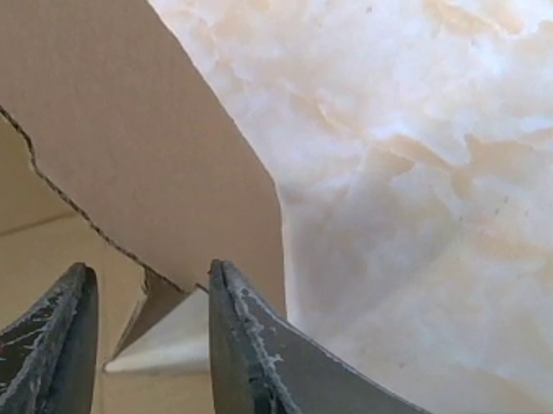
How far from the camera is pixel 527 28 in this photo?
0.740 feet

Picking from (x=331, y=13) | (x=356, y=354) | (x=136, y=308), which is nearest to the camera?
(x=356, y=354)

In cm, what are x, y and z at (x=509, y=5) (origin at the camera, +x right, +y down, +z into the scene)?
(7.2, -6.3, 23.0)

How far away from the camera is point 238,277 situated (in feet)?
0.45

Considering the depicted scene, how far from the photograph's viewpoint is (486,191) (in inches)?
8.30

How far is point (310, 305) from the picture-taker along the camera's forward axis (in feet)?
0.70

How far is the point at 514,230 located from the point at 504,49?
0.06m

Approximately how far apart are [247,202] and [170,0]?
0.398ft

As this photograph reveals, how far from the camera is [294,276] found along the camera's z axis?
0.22 meters

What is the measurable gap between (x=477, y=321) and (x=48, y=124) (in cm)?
13.1

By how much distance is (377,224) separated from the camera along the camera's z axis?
21.7 cm

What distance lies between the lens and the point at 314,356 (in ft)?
0.32

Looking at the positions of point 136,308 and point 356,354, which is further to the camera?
point 136,308

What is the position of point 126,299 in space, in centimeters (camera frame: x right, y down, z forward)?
(-5.1, 3.1, 23.6)

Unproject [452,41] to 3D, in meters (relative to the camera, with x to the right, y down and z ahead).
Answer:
(0.055, -0.053, 0.232)

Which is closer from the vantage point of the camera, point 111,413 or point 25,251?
point 111,413

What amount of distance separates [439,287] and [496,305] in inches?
0.60

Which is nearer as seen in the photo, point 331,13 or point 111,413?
point 111,413

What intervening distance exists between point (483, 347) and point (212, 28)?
0.15 meters

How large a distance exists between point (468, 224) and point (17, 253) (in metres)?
0.16

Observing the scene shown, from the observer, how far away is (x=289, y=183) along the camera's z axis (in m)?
0.23

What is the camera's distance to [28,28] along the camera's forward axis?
0.11 m

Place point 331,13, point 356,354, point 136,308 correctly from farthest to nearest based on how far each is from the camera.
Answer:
point 331,13
point 136,308
point 356,354
